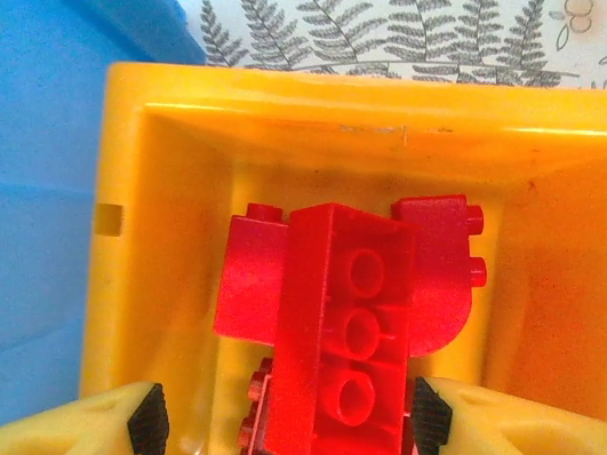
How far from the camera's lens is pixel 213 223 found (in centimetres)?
15.2

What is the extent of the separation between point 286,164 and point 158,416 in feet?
0.32

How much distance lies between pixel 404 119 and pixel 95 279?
7.4 centimetres

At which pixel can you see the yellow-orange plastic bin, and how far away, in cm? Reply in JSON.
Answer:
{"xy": [313, 101], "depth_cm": 9.1}

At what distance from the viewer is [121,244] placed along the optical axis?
9.7cm

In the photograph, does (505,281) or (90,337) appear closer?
(90,337)

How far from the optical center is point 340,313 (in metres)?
0.12

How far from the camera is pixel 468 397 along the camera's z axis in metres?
0.08

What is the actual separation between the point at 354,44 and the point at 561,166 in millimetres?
90

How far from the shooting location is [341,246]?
0.12 metres

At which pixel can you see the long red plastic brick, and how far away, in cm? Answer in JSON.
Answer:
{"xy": [343, 334], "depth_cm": 11.4}

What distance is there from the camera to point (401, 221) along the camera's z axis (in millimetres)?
135

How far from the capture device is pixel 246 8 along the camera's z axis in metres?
0.17

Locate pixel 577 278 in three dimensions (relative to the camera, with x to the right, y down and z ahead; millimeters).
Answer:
(61, 11, 102)

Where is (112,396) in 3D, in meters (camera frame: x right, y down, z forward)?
(-0.035, 0.031, 0.080)

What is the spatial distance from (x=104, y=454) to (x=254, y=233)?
0.08m

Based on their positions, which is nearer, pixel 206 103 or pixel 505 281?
pixel 206 103

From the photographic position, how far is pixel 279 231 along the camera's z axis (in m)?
0.14
